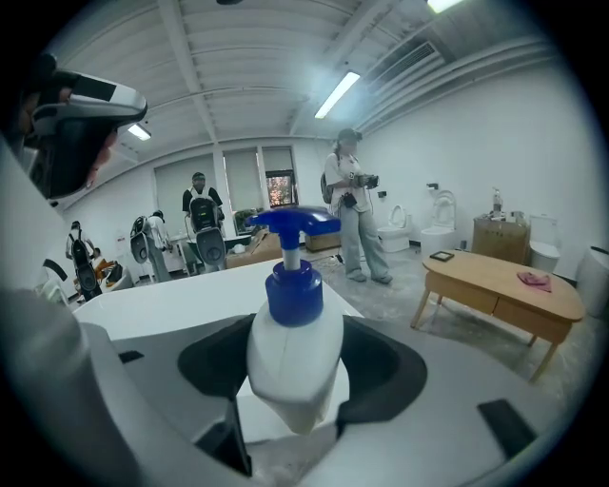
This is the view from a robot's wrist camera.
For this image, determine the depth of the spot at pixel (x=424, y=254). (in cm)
Its depth is about 158.5 centimetres.
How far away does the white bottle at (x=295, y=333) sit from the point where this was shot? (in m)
I'd say 0.084 metres.
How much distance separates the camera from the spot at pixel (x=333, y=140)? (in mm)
Approximately 3289 millimetres.
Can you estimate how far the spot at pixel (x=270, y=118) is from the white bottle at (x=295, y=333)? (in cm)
~353.3 centimetres
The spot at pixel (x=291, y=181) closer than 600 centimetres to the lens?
Yes
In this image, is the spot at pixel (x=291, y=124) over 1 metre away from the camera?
Yes
